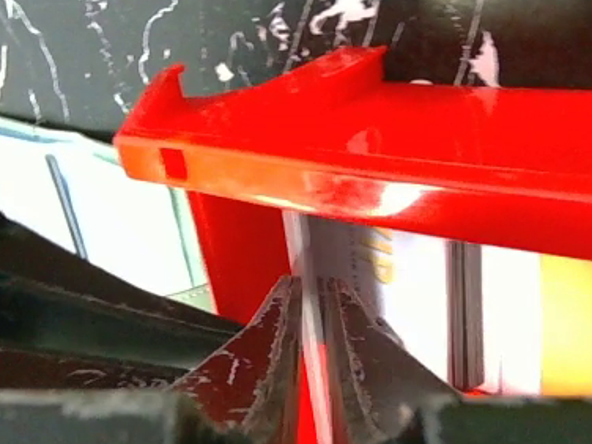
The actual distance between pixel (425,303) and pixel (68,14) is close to 18 centimeters.
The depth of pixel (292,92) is 14 centimeters.
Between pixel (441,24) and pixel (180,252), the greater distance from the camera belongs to pixel (180,252).
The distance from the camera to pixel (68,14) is 24 centimeters.
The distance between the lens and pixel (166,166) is 12 centimeters.
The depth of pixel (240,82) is 21 centimeters.
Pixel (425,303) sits 18 centimeters from the camera.
